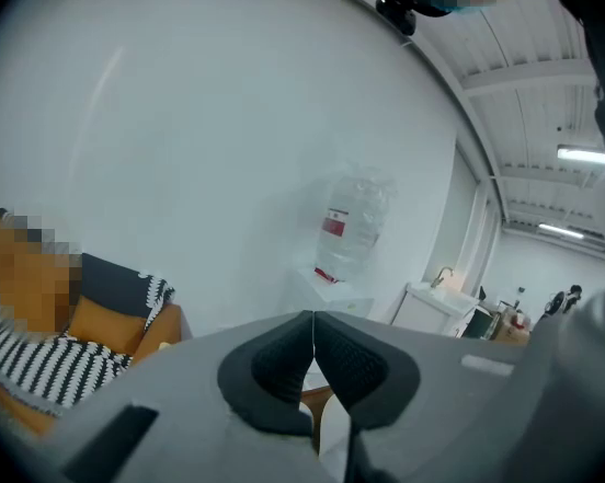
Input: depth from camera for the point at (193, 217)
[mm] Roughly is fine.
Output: ~635 mm
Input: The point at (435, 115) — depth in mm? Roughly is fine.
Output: ~953 mm
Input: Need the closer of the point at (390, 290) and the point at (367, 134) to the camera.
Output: the point at (367, 134)
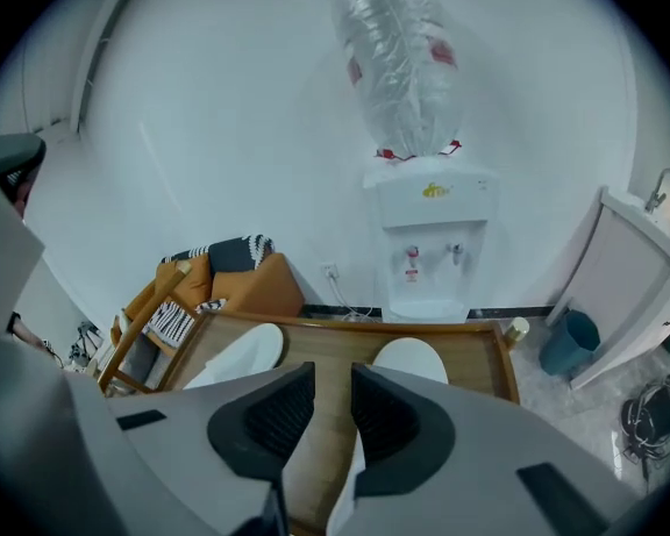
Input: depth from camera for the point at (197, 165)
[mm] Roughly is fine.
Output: ~726 mm
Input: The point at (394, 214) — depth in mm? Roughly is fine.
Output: ~362 mm
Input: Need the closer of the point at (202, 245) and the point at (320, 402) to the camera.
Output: the point at (320, 402)
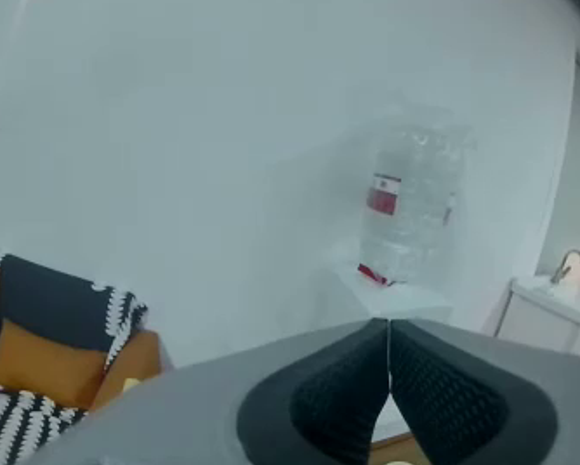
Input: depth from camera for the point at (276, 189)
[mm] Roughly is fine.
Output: ~803 mm
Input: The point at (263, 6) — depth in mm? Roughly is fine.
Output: ~643 mm
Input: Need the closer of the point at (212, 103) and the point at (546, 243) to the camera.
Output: the point at (212, 103)
